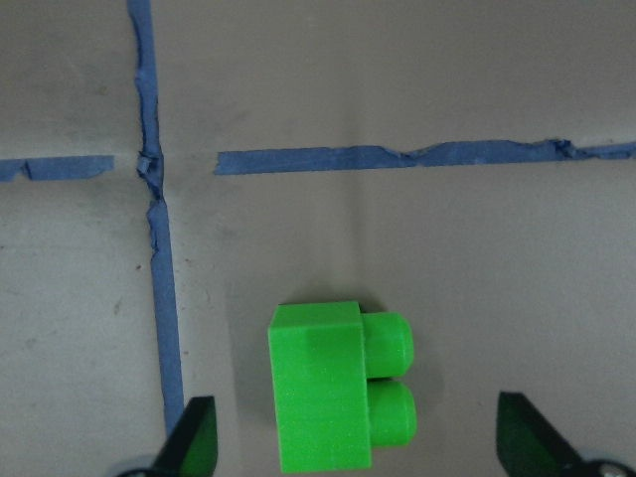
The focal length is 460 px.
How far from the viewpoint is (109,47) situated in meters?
0.198

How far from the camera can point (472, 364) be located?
0.214m

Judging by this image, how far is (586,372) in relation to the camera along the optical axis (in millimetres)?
213

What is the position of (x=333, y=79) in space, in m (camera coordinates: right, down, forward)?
(0.006, -0.067, 0.196)

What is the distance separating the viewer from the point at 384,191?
20.3 centimetres

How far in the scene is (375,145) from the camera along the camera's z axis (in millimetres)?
200

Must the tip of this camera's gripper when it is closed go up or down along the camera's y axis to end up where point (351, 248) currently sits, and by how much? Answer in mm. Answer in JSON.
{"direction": "up", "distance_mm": 53}

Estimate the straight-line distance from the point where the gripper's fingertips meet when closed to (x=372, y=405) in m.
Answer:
0.034

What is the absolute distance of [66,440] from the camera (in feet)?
0.750

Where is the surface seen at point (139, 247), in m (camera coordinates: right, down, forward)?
(-0.083, 0.004, 0.211)

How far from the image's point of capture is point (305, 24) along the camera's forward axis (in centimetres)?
19.3

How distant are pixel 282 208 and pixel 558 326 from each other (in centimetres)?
13.6

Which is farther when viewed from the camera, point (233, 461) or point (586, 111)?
point (233, 461)

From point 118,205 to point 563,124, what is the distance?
7.78 inches

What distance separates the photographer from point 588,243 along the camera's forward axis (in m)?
0.204

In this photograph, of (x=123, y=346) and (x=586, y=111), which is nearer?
(x=586, y=111)

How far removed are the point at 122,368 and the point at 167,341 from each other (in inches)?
1.05

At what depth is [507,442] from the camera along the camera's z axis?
138 mm

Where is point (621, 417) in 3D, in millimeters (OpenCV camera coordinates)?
(142, 85, 216)

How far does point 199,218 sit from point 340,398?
0.099 metres

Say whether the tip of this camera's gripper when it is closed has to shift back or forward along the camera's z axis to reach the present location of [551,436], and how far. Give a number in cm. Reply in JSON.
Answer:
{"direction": "back", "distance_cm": 4.4}

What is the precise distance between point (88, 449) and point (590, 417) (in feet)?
0.800

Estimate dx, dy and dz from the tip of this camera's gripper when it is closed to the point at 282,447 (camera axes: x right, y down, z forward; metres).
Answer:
(-0.027, 0.028, 0.028)

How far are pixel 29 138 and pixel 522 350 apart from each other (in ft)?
0.795

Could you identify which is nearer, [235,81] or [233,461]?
[235,81]
